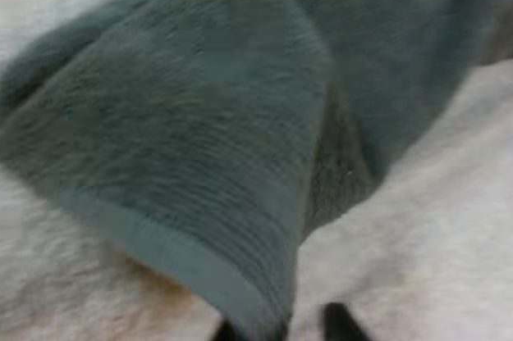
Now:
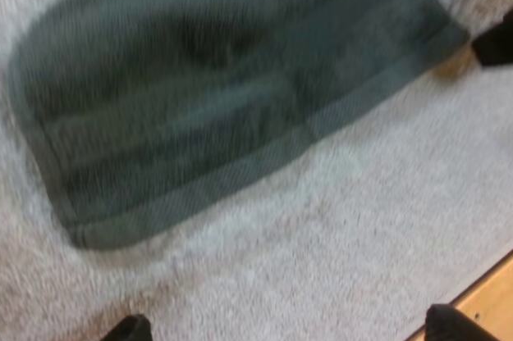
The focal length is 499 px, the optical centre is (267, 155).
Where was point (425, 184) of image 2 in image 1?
out of view
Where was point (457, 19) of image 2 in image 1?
out of view
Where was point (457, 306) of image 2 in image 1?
out of view
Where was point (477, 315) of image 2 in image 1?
out of view
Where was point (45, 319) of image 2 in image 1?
out of view
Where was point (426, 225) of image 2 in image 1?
out of view
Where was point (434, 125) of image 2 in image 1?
out of view
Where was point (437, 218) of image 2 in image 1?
out of view
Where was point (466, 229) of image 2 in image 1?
out of view
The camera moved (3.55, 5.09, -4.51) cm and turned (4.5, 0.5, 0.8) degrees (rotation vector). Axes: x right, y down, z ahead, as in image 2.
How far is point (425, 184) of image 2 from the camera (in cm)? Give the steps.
In image 1: out of view, so can't triangulate
Depth ≈ 30.9 cm
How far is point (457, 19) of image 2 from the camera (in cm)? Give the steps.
In image 1: out of view, so can't triangulate
Depth ≈ 33.7 cm
